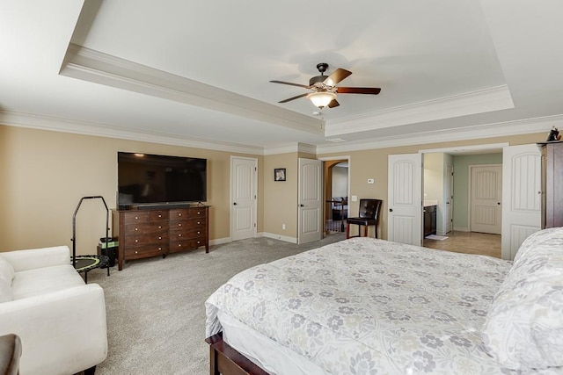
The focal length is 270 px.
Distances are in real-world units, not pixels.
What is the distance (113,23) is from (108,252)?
3482mm

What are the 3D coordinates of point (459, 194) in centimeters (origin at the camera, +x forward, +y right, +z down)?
(799, 534, 21)

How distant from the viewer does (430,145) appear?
503cm

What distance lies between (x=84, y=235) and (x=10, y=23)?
11.7 ft

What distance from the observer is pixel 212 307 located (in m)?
1.86

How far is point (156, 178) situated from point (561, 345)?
16.8 feet

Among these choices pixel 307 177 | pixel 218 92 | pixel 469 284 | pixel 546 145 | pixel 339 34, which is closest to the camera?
pixel 469 284

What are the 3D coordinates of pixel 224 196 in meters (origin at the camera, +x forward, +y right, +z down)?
(6.28, -1.34, 0.21)

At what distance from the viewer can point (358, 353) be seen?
116 centimetres

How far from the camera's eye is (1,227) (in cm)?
371

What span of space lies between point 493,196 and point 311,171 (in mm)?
5291

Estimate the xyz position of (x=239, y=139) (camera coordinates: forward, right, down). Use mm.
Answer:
(5582, -875, -1013)

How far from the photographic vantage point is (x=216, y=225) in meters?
6.12

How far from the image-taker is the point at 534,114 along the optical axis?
370 centimetres

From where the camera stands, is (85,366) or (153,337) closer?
(85,366)

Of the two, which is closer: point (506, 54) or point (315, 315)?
point (315, 315)

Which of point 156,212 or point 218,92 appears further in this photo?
point 156,212

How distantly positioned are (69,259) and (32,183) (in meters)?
1.82

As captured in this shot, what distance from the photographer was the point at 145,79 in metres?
2.84

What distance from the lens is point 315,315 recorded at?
1358 mm

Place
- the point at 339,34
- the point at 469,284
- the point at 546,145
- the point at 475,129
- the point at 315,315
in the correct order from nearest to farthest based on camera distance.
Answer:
the point at 315,315 < the point at 469,284 < the point at 339,34 < the point at 546,145 < the point at 475,129

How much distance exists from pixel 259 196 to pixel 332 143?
229 centimetres

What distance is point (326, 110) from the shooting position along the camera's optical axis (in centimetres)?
431
